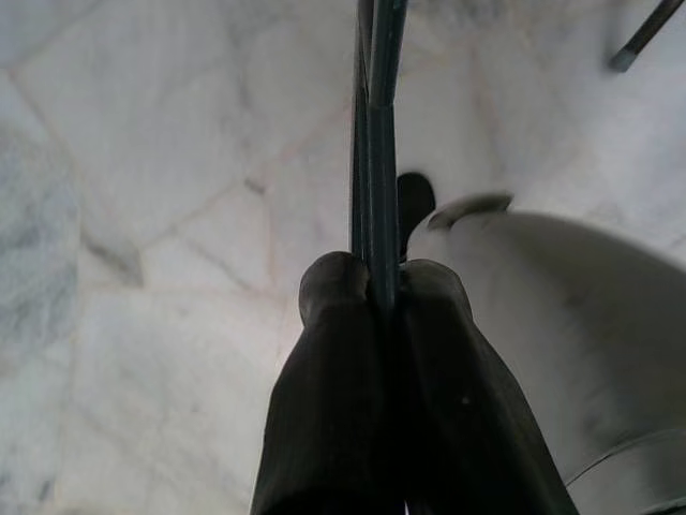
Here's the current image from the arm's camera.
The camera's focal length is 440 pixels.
How far apart are the pale floor at (151, 215) and the spot at (623, 68) in real space, point to point? In inches, please. Return JSON. -> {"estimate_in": 26.5}
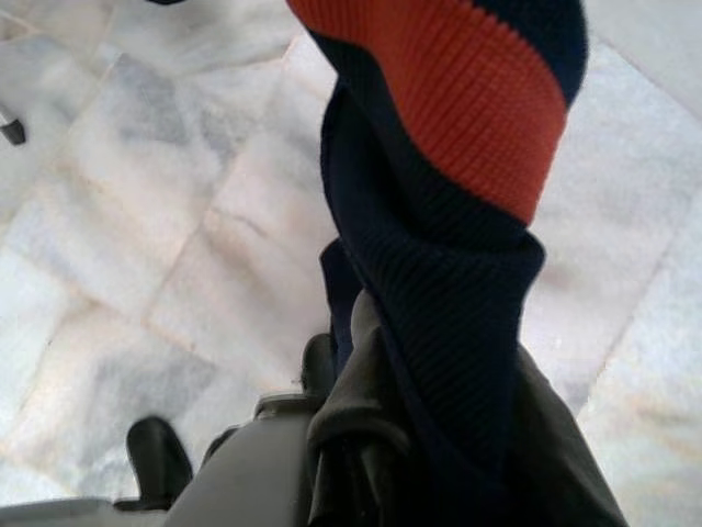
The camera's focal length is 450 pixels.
How far apart are the spot at (207, 63) and the navy garment at (439, 220) in real space, point to point? In inches, please. Return JSON. -> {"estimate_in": 29.2}
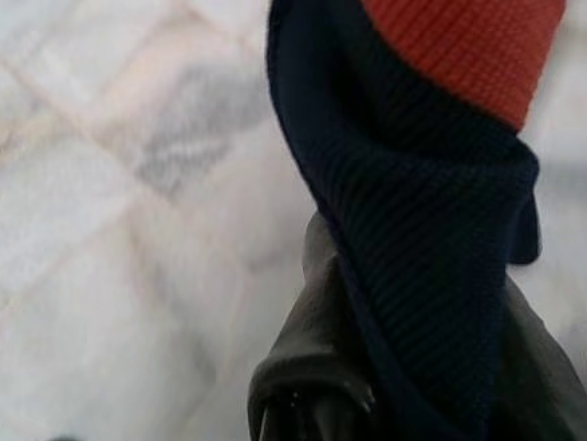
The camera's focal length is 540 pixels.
How far apart are the spot at (78, 196) and the knit garment at (436, 115) in real space, point to point? In inches, please. Return JSON. -> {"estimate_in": 29.9}
